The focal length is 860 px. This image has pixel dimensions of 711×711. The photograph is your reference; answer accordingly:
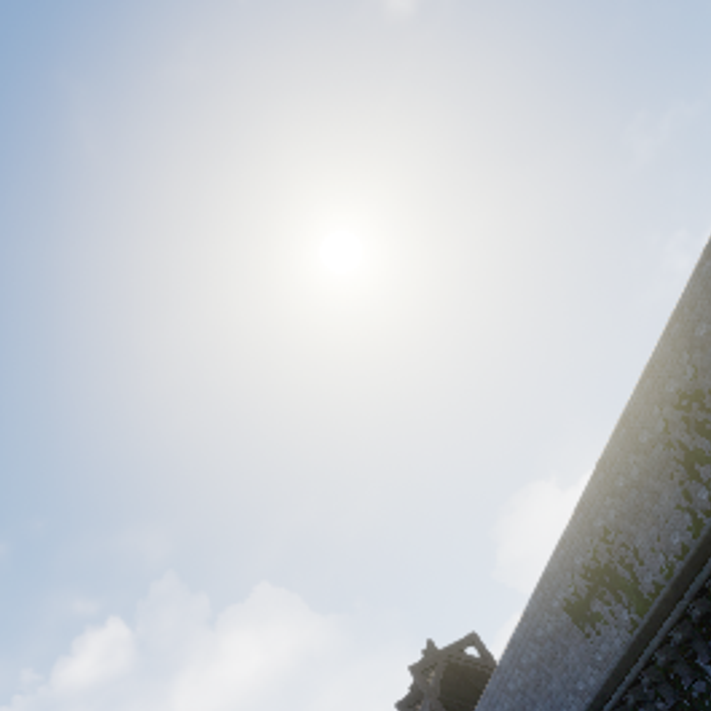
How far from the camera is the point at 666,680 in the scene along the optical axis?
21.2 meters

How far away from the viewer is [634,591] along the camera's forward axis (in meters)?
20.3

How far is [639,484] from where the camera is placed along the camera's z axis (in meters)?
19.0

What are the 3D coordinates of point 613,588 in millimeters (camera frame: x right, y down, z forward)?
(5608, 4997, 20878)

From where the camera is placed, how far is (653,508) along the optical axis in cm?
1888

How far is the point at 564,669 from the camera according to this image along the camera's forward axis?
77.4 ft

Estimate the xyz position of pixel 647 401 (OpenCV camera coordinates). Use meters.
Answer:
(5.65, 0.71, 17.94)

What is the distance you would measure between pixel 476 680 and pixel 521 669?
10.4m

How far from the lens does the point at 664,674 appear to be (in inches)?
835

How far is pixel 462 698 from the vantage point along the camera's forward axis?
36.3 meters

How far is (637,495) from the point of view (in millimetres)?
19143

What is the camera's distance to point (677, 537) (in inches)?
732

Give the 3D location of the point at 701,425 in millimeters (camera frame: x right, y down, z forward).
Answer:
(6300, 1106, 17027)
